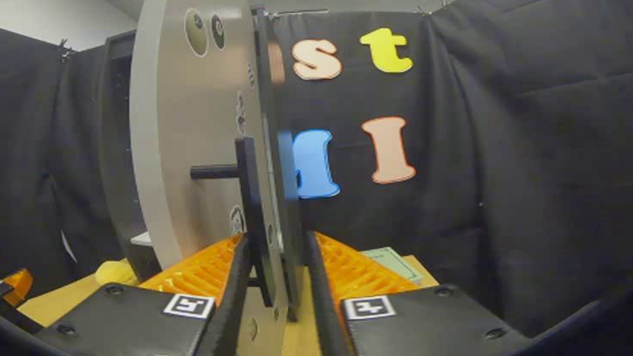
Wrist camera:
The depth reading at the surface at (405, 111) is 98.0 cm.
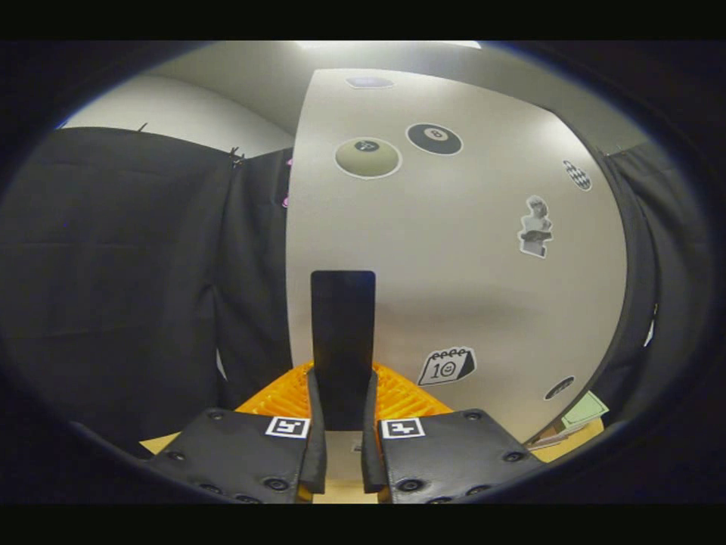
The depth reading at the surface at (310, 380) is 11.0 cm.
